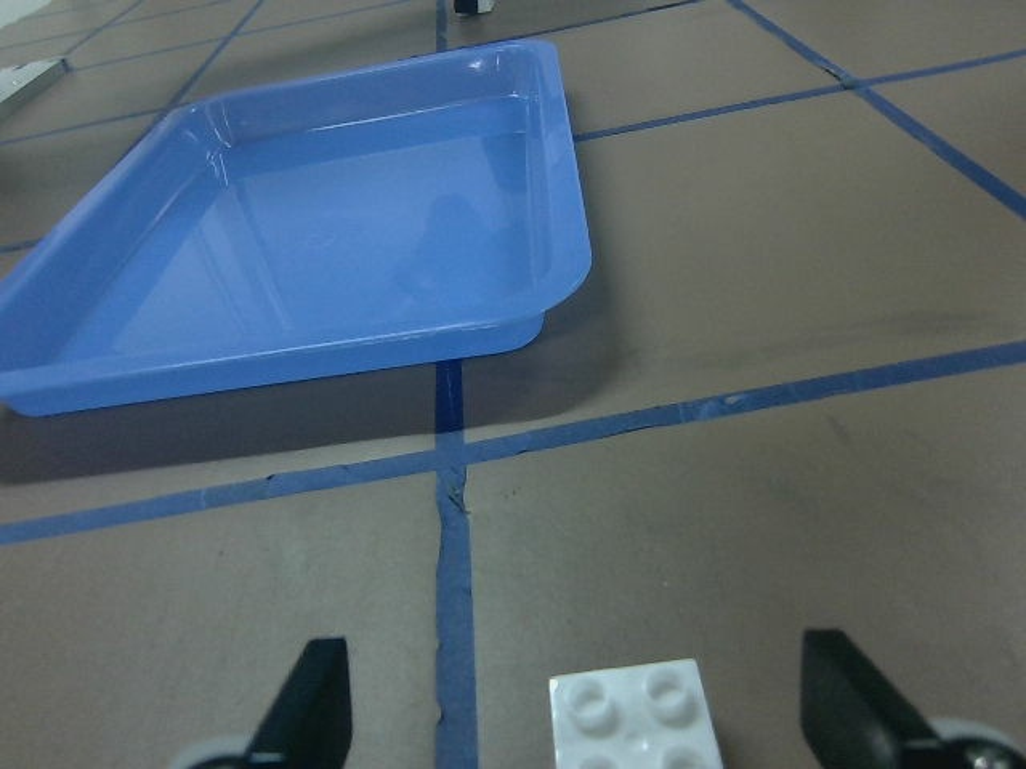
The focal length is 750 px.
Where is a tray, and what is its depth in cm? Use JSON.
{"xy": [379, 217], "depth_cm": 39.9}
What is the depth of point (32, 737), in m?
0.194
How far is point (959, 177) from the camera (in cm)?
33.2
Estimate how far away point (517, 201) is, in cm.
38.6
